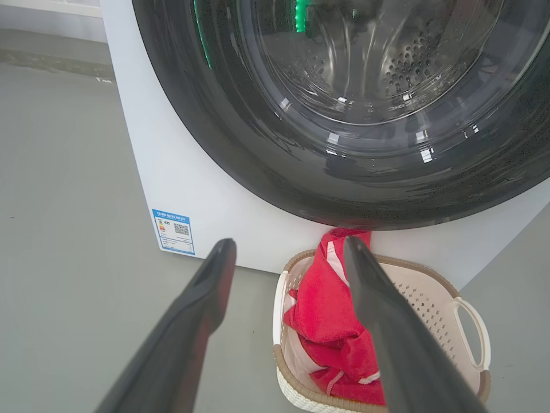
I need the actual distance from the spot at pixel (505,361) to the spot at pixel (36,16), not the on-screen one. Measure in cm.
182.2
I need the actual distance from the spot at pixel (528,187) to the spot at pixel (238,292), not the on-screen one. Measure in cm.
47.2
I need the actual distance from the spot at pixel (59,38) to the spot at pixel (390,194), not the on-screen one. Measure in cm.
146.1
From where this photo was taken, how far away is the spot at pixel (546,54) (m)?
0.229
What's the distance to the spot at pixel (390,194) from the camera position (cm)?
33.8
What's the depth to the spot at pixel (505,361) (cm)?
48.8
